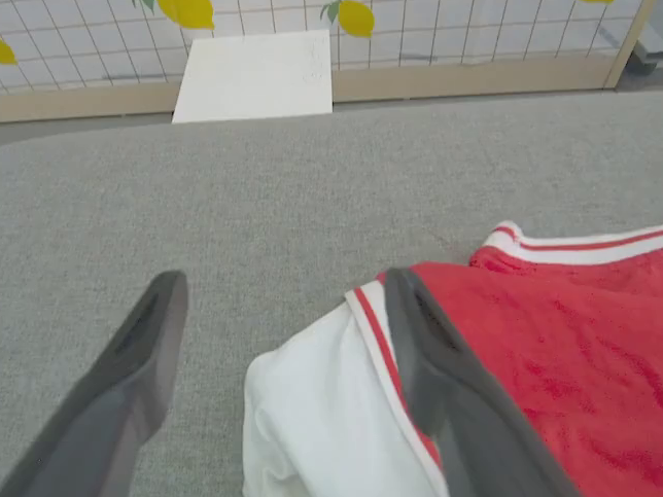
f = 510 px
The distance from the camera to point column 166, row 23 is 753 mm.
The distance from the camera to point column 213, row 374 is 215 mm.
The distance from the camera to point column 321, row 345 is 209 mm.
